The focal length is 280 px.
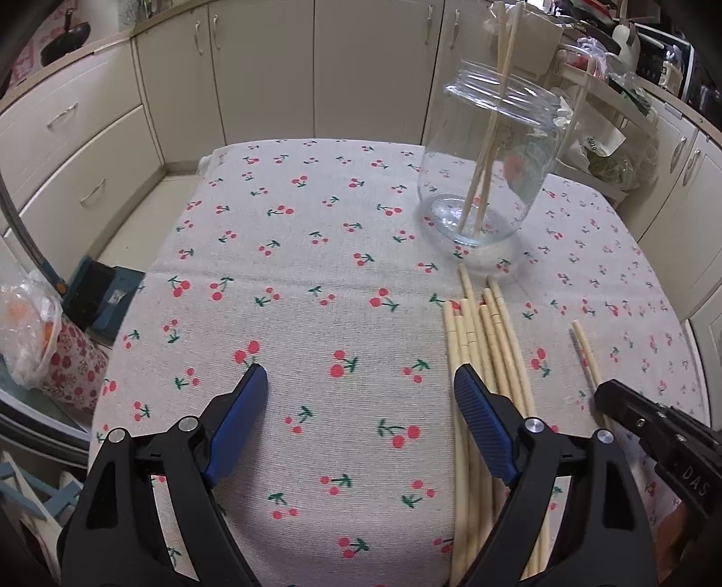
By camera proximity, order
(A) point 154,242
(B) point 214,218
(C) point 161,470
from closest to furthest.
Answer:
1. (C) point 161,470
2. (B) point 214,218
3. (A) point 154,242

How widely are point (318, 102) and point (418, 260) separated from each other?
86.4cm

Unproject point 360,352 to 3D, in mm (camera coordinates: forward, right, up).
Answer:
(133, 1, -29)

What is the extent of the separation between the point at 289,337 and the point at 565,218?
0.283 m

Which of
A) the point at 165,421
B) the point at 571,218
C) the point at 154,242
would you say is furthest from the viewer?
the point at 154,242

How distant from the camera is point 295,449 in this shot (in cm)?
10.3

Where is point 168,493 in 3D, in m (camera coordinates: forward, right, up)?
(0.079, -0.088, -0.091)

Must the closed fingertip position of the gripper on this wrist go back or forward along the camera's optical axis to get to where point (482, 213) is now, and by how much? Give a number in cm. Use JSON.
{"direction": "forward", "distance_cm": 2.5}

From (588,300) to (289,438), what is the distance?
0.223m

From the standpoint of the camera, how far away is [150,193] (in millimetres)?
924

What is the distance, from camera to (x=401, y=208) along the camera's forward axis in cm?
20.4

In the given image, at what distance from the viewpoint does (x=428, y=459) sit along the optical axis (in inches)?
4.08

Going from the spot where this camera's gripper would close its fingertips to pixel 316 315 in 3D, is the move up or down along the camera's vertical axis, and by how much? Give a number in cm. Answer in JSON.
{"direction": "up", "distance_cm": 2.4}

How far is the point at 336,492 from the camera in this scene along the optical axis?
0.306ft

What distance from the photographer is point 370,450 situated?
105mm

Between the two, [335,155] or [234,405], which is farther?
[335,155]

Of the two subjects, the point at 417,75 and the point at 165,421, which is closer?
the point at 165,421

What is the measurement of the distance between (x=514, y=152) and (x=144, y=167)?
4.331 ft

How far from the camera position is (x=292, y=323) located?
0.139 m

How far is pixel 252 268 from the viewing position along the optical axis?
0.158m

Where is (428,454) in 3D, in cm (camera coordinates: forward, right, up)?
(10.5, 3.0, -7.0)

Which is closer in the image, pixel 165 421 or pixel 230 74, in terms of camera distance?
pixel 165 421

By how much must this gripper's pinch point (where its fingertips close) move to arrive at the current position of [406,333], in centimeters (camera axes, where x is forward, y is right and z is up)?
(1.1, 2.5, 1.4)

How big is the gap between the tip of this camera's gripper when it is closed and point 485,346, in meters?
0.070

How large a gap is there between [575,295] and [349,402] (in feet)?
0.597

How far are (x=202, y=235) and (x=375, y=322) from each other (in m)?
0.134

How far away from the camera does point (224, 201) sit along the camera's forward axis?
195 mm
